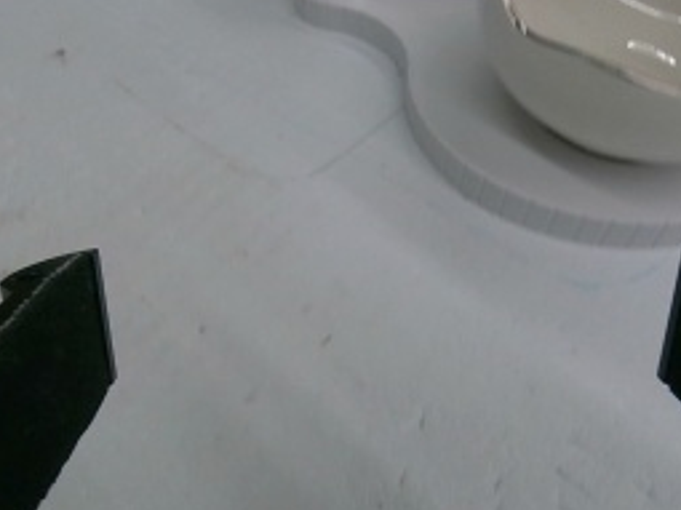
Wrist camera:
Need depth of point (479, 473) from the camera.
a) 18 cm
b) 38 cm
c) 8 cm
a
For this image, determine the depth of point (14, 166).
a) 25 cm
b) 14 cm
a
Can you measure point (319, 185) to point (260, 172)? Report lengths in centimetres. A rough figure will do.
3 cm
